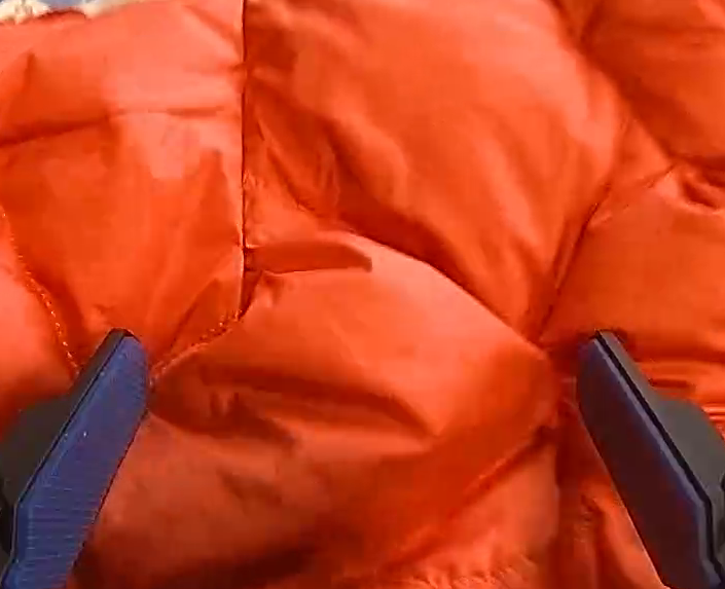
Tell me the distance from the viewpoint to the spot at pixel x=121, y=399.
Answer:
0.102 metres
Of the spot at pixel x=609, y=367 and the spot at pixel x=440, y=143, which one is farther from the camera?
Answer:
The spot at pixel x=440, y=143
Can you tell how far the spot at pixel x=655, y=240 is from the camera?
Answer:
0.127 metres
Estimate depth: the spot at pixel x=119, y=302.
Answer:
0.129 metres
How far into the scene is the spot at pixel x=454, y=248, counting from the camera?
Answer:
0.130 metres
